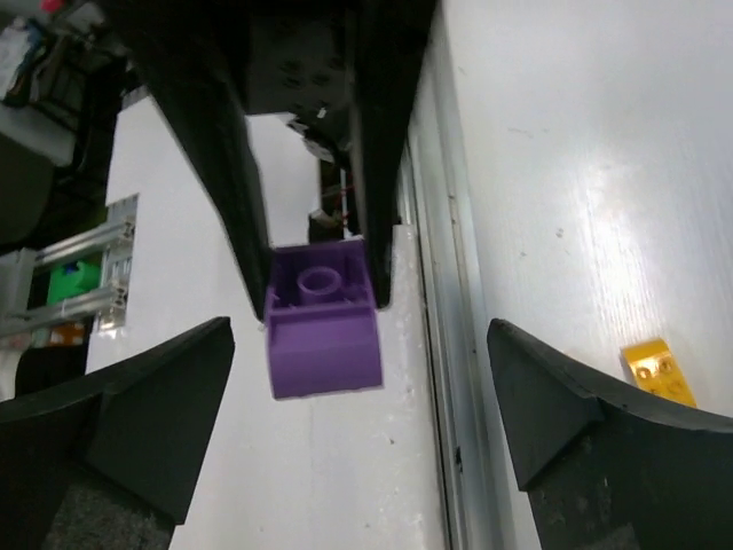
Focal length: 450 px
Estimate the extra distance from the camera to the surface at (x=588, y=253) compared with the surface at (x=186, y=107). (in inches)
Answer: Around 12.5 in
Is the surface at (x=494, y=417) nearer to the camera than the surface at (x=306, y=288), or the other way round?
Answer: The surface at (x=306, y=288)
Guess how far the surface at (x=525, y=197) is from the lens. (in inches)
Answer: Around 18.5 in
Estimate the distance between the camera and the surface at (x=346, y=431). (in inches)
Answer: Around 19.3 in
